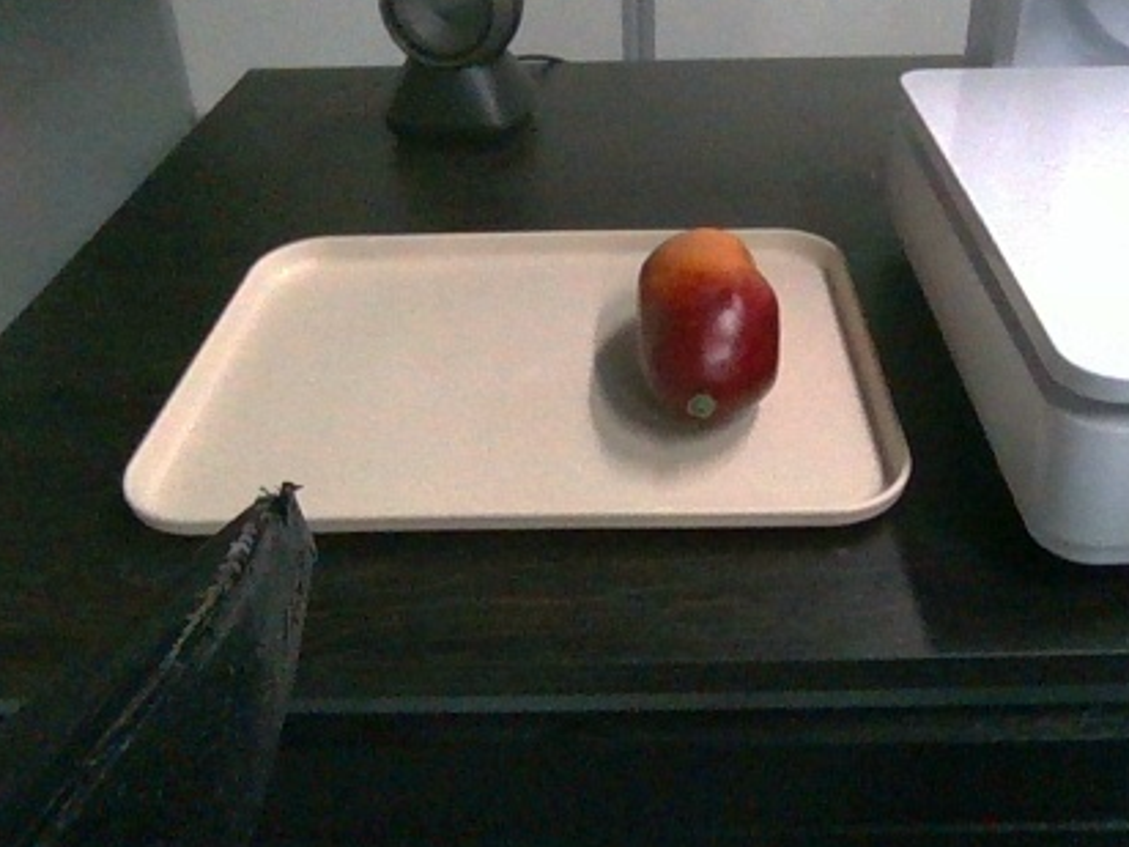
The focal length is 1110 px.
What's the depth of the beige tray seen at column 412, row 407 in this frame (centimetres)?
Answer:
Approximately 47.4 cm.
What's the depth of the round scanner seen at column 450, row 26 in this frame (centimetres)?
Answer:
Approximately 71.2 cm.
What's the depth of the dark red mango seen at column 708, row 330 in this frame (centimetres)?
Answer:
Approximately 43.4 cm.
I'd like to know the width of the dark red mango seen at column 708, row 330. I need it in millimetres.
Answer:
Approximately 56 mm.
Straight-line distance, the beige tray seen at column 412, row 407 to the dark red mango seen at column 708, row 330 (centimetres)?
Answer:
Approximately 13.6 cm.
